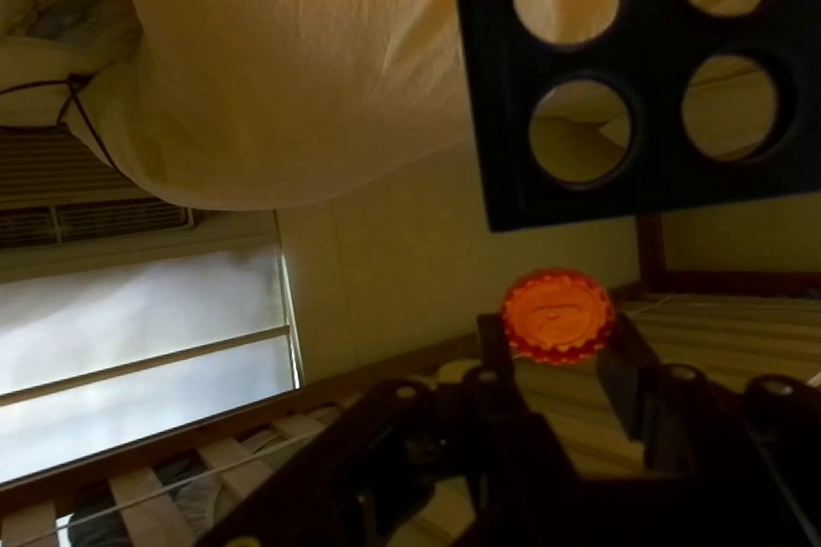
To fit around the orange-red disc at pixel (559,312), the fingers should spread 3 cm.
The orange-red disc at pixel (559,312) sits 15 cm from the camera.
